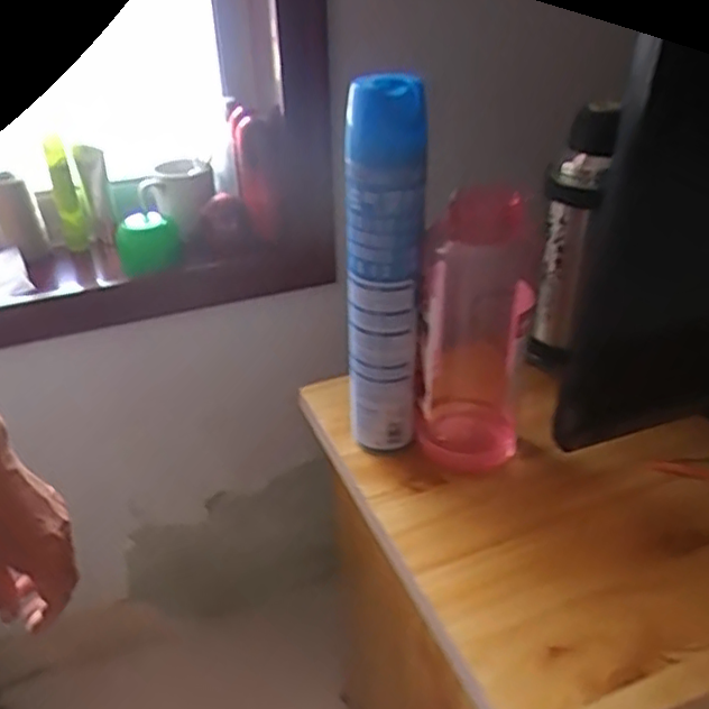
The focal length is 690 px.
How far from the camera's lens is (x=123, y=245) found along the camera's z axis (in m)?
0.908

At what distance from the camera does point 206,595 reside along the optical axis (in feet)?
3.767

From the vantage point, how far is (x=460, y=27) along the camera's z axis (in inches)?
28.11

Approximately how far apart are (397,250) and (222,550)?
2.379 feet

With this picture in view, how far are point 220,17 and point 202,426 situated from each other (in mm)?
567

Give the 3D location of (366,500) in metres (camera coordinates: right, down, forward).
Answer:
(0.011, 0.133, 0.631)

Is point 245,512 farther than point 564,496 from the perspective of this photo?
Yes

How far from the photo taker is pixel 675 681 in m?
0.480

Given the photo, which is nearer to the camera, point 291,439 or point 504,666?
point 504,666

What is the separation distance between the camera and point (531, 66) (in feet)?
2.155

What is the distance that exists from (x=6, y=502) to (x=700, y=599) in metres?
0.531

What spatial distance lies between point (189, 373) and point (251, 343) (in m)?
0.106

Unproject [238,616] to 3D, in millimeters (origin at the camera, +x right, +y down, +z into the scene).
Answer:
(-200, 452, 1192)

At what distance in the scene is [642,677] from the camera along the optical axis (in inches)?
19.11

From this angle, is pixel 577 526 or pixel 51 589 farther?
pixel 577 526

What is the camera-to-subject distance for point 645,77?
0.387 m

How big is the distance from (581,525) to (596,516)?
20 millimetres

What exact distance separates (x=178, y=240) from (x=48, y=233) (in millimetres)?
197

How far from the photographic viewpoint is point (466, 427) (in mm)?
672

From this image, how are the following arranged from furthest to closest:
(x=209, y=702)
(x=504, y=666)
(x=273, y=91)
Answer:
(x=209, y=702) → (x=273, y=91) → (x=504, y=666)

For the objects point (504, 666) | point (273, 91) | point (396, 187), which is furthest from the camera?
point (273, 91)

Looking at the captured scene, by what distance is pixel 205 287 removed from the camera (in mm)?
917

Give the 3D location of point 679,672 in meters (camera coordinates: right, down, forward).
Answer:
(0.230, 0.225, 0.489)
